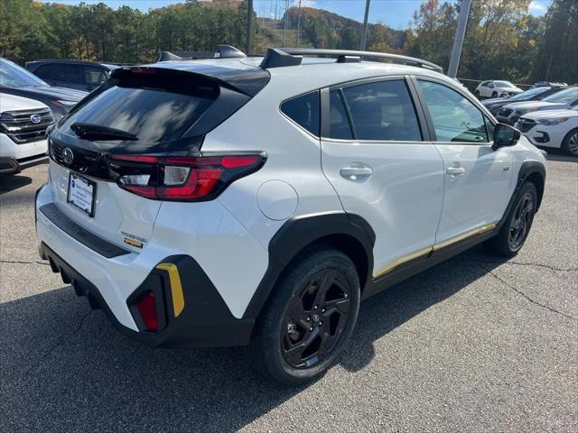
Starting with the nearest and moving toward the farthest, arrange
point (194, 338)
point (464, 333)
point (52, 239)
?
point (194, 338) < point (52, 239) < point (464, 333)

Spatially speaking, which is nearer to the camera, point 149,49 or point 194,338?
point 194,338

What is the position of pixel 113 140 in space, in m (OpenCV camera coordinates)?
(-0.82, -0.36, 2.16)

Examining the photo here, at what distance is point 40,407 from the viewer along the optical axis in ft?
7.53

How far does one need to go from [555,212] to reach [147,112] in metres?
5.93

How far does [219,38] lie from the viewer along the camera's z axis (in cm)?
4966

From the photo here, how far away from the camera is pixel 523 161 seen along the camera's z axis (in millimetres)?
4086

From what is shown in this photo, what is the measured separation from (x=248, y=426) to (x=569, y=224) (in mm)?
5169

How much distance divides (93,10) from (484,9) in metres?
43.1

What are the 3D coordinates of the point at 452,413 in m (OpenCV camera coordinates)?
(0.86, 1.03, 2.42)

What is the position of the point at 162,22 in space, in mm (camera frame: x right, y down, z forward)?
(-12576, -19289, 45750)

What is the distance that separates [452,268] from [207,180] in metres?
3.02

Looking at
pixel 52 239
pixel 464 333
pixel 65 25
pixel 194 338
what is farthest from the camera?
pixel 65 25

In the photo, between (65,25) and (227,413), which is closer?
(227,413)

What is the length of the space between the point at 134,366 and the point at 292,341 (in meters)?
0.94

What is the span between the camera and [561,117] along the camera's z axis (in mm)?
10977

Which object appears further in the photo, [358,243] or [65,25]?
[65,25]

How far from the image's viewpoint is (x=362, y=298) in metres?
2.82

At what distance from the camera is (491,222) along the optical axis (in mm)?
3947

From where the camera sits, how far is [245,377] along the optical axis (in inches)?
103

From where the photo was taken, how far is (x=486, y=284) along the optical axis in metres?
3.94

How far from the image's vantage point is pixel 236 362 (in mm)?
2746

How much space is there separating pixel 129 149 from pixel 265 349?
3.75 ft
